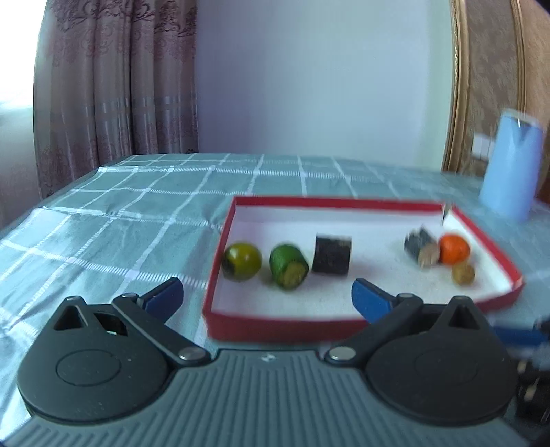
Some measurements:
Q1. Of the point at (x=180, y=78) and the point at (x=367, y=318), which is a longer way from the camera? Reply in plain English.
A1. The point at (x=180, y=78) is farther.

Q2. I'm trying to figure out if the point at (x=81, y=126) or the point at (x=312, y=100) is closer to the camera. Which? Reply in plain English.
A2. Should be the point at (x=81, y=126).

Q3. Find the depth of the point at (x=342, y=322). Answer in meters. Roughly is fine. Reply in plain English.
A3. Somewhere near 0.15 metres.

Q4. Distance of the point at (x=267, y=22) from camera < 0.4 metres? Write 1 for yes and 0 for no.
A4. 0

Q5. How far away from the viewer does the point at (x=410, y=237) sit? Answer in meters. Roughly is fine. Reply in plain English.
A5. Maybe 0.25 metres.

